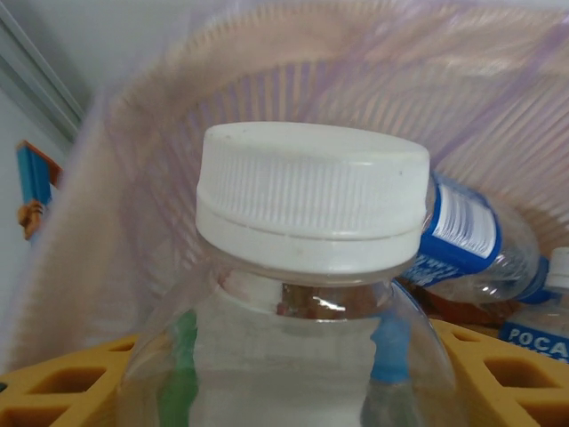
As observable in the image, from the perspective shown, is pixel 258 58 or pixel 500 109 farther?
pixel 500 109

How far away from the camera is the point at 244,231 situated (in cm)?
5.3

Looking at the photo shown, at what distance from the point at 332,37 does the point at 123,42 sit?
0.326 m

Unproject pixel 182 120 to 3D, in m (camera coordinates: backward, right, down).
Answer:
(-0.118, -0.033, -0.032)

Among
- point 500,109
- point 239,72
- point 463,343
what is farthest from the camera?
point 500,109

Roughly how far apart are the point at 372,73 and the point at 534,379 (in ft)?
0.370

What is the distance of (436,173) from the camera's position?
16.0 cm

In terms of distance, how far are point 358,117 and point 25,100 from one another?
0.343 metres

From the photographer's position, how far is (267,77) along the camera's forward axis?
0.425ft

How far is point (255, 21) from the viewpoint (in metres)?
0.114

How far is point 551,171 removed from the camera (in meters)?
0.165

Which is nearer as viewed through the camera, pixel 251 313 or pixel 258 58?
pixel 251 313

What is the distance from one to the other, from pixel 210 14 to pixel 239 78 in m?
0.023

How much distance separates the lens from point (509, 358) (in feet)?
0.230

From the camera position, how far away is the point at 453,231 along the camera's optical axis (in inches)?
5.90

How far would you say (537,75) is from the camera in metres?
0.133

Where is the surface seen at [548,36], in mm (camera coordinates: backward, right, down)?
(-123, 95, -63)

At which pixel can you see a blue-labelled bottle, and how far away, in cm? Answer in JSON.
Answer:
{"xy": [463, 240], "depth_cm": 15.2}

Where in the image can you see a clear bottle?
[302, 355]
